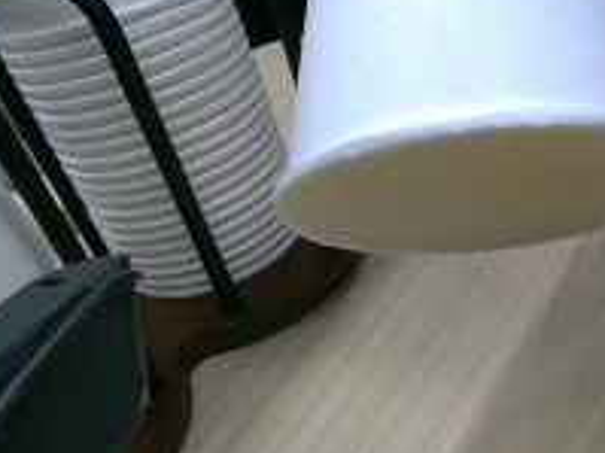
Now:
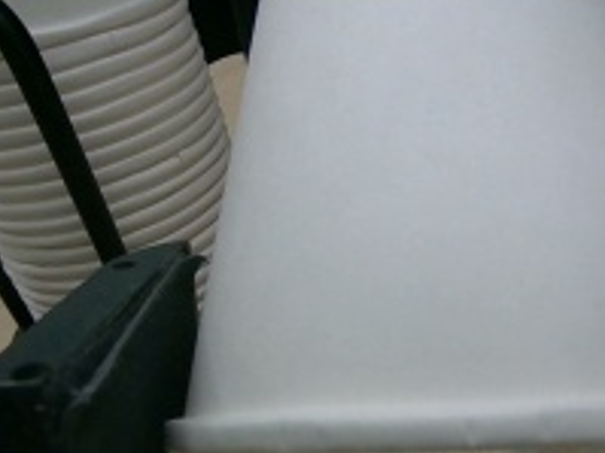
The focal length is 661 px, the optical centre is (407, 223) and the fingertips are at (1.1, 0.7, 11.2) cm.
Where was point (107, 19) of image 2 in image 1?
[167, 0]
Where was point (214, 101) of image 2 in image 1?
[255, 70]
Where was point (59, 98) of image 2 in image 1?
[137, 65]
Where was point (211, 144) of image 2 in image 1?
[253, 105]
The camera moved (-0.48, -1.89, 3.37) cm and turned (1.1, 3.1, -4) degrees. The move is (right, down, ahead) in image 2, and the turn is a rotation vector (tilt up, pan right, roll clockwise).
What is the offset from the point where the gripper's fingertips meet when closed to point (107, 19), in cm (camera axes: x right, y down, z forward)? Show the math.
Same point in image 1: (167, 0)
Lens distortion: small
Corrected for the turn = (167, 0) rotated by (-1.1, -3.1, 4) degrees = (144, -8)
Shift in x = 144 - 107 = 37 px
Pixels from centre = 144 - 407 = -263 px
Depth = (focal length × move right - pixels from centre × move ahead) / shift = (661 × (-0.48) - (-263) × 3.37) / 37 = (-317.28 - (-886.31)) / 37 = 569.03 / 37 = 15.4 cm
Right of the camera = (x - centre x) × depth / focal length = (107 - 407) × 15.4 / 661 = -7.0 cm
Down from the camera = (y - centre y) × depth / focal length = (19 - 223) × 15.4 / 661 = -4.8 cm
Offset = (right, down, depth) - fingertips = (-7.0, -4.8, 15.4) - (1.1, 0.7, 11.2) = (-8.1, -5.5, 4.2) cm
Between the fingers? no
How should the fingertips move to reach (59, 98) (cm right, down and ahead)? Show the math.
Same point in image 1: (137, 65)
Lens distortion: small
Corrected for the turn = (137, 65) rotated by (-1.1, -3.1, 4) degrees = (107, 55)
Shift in x = 107 - 59 = 48 px
Pixels from centre = 107 - 407 = -300 px
Depth = (focal length × move right - pixels from centre × move ahead) / shift = (661 × (-0.48) - (-300) × 3.37) / 48 = (-317.28 - (-1011)) / 48 = 693.72 / 48 = 14.5 cm
Right of the camera = (x - centre x) × depth / focal length = (59 - 407) × 14.5 / 661 = -7.6 cm
Down from the camera = (y - centre y) × depth / focal length = (98 - 223) × 14.5 / 661 = -2.7 cm
Offset = (right, down, depth) - fingertips = (-7.6, -2.7, 14.5) - (1.1, 0.7, 11.2) = (-8.7, -3.4, 3.3) cm
Between the fingers? no
